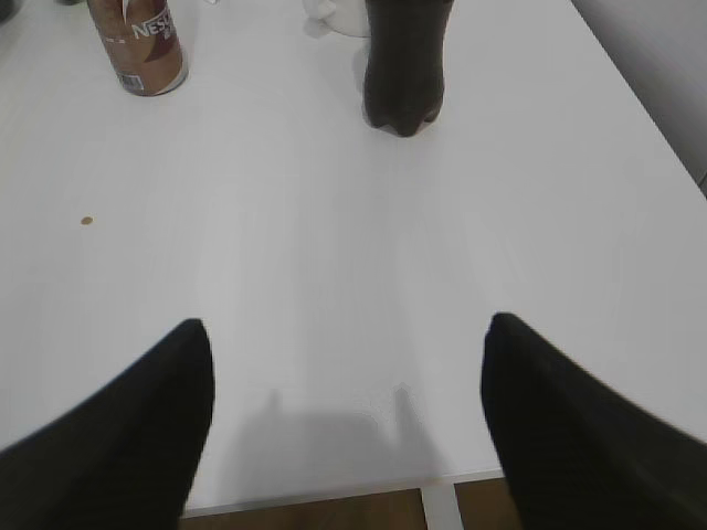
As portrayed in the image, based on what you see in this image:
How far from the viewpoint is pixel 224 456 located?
0.913 feet

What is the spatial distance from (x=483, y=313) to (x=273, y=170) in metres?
0.18

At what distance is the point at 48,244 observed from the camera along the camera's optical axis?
14.08 inches

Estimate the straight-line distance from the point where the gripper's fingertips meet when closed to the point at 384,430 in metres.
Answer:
0.18

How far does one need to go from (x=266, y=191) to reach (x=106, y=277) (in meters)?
0.12

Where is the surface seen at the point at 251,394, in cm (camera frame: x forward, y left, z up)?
(29.7, 5.7, -8.2)

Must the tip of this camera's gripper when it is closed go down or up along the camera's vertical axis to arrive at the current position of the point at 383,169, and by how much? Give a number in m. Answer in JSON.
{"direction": "up", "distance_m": 0.080}

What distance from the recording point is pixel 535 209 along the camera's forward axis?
0.37 m

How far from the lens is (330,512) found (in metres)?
0.27

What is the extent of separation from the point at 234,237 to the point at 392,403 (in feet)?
0.49

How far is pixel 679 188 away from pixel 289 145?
0.28 meters

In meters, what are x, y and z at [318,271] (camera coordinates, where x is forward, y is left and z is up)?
(0.342, 0.024, -0.017)

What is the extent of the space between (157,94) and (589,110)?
345 mm

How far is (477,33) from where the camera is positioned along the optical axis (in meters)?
0.49

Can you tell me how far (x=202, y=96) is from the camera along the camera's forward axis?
0.45 metres

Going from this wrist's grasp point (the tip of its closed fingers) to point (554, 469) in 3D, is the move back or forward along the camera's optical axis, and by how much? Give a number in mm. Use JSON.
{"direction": "back", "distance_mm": 35}

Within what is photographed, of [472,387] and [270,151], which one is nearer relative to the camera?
[472,387]

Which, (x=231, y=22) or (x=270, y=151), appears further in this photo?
(x=231, y=22)

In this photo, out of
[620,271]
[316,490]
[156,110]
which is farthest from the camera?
[156,110]

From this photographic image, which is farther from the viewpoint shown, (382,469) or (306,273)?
(306,273)

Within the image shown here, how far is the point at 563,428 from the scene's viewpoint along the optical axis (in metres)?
0.08

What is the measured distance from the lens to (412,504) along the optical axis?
272 mm

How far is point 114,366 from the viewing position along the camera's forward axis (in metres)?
0.31

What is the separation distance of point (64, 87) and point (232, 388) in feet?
1.03

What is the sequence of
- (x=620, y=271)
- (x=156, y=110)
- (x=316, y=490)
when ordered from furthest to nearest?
(x=156, y=110) > (x=620, y=271) > (x=316, y=490)

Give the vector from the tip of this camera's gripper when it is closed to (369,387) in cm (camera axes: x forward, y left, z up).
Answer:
(17.7, -0.9, -5.3)

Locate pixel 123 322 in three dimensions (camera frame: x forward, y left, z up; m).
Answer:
(0.323, 0.138, -0.046)
